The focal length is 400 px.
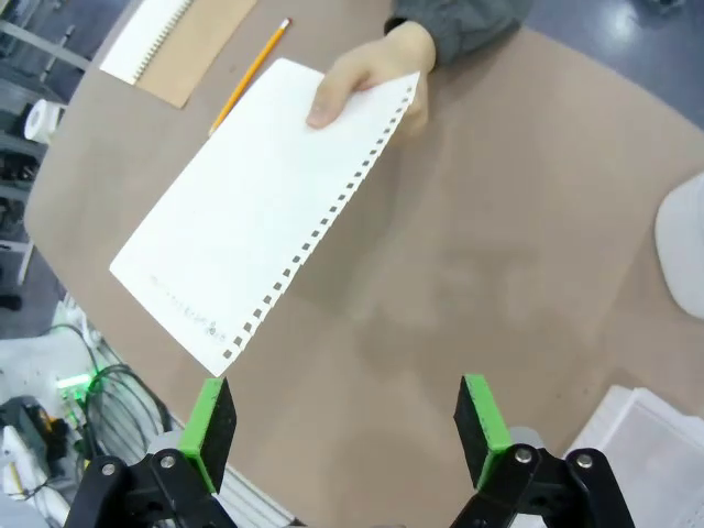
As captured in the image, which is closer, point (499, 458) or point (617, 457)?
point (499, 458)

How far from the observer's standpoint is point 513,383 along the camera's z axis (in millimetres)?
333

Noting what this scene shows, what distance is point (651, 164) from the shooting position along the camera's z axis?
0.303 meters

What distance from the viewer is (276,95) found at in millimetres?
275

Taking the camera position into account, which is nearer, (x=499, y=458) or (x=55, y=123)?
(x=499, y=458)

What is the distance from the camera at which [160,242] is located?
0.237m

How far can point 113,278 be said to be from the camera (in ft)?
1.592

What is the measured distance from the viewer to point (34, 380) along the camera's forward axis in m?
0.548

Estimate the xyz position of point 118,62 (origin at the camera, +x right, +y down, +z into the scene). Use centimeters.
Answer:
(-39.7, -35.3, 52.6)

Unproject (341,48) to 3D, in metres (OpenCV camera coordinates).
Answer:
(-0.014, -0.252, 0.405)

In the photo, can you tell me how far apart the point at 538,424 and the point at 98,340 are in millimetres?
742

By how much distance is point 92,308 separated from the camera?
498 millimetres

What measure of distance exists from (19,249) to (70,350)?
183.9 centimetres

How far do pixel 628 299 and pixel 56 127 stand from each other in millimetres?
2024

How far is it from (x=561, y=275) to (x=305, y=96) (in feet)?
0.866

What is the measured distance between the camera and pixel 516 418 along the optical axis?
0.329 meters

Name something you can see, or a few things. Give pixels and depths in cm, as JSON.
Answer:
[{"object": "paper", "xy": [259, 208], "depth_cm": 22.8}]

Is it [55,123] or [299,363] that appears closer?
[299,363]
